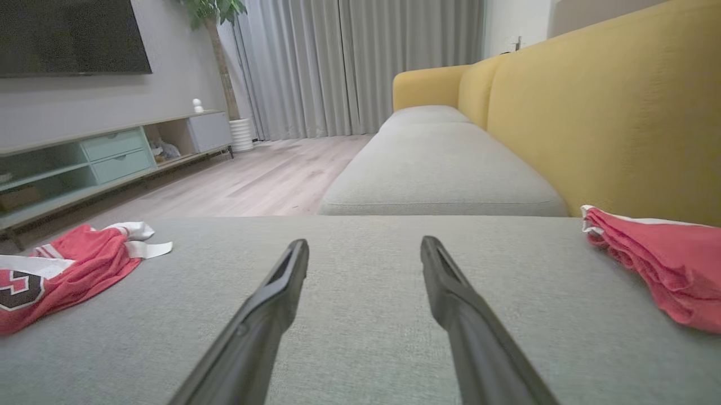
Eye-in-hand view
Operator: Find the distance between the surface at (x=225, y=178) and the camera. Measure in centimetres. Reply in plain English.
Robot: Relative to the camera, the surface at (x=225, y=178) sits at a depth of 233.4 cm.
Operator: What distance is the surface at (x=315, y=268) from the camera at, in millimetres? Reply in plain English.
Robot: The estimated depth of the surface at (x=315, y=268) from the camera is 324 mm.
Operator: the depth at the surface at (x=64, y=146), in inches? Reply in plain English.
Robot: The surface at (x=64, y=146) lies at roughly 67.0 in from the camera.
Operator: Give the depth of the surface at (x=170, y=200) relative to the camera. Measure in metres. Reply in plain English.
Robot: The distance from the camera to the surface at (x=170, y=200) is 1.931 m.
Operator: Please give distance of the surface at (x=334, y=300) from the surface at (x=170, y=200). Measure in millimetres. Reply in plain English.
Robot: Measured in 3D, the distance from the surface at (x=334, y=300) to the surface at (x=170, y=200) is 2126 mm.
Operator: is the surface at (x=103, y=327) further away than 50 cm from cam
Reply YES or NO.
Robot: NO.
